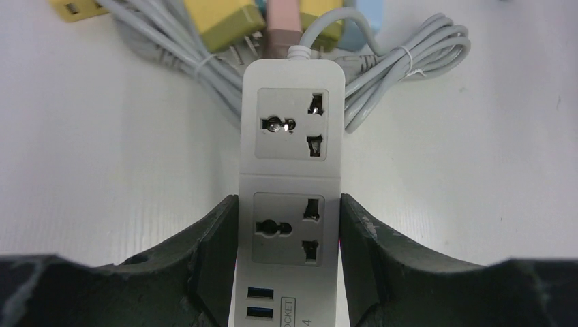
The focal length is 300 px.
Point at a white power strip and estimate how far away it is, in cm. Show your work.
Position in the image: (294, 88)
Endpoints: (239, 191), (339, 195)
Apparent size = √((339 - 239)² + (195 - 191)²) = 100 px
True size ≈ 4.6 cm
Depth = focal length · true size / apparent size = 300 · 4.6 / 100 = 13.8 cm
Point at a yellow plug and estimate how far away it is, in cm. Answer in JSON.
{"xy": [227, 20], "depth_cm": 18.9}
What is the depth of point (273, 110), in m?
0.135
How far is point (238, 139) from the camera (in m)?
0.234
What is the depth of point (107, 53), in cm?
22.0
